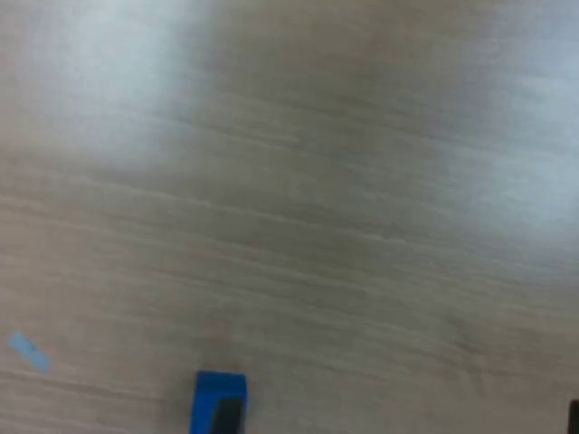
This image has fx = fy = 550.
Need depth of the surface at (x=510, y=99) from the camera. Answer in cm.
29.0
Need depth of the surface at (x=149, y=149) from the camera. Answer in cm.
27.7
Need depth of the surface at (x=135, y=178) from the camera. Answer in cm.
27.8
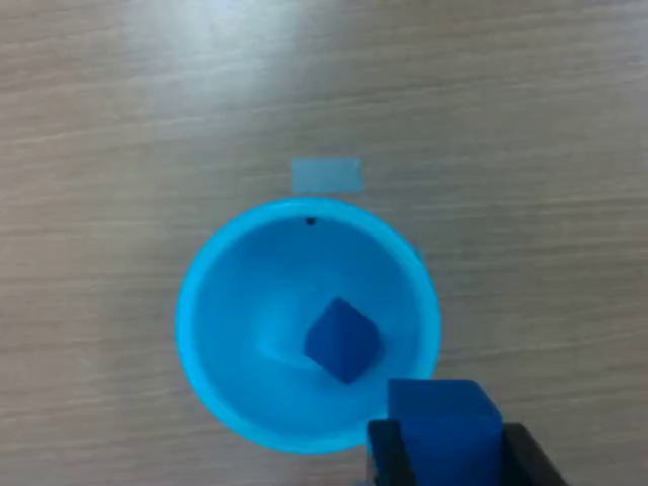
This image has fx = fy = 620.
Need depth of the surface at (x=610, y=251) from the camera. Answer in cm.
29.9
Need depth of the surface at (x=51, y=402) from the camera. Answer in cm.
32.0
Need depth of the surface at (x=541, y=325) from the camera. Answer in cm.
30.6
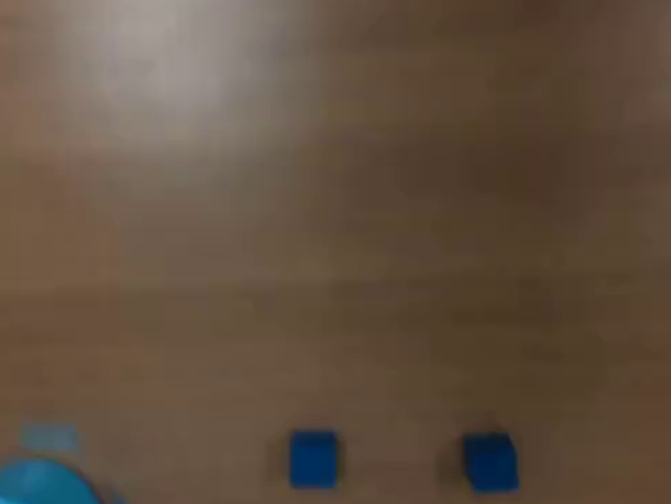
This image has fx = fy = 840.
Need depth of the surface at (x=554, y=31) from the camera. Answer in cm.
45.9
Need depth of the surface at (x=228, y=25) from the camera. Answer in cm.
46.2
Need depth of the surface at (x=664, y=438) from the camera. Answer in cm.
49.1
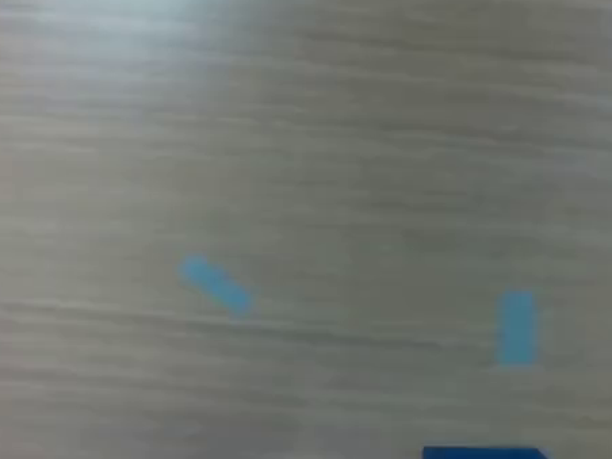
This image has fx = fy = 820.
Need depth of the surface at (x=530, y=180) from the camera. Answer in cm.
24.3
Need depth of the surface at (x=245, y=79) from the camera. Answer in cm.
24.1
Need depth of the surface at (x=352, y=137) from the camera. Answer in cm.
24.3
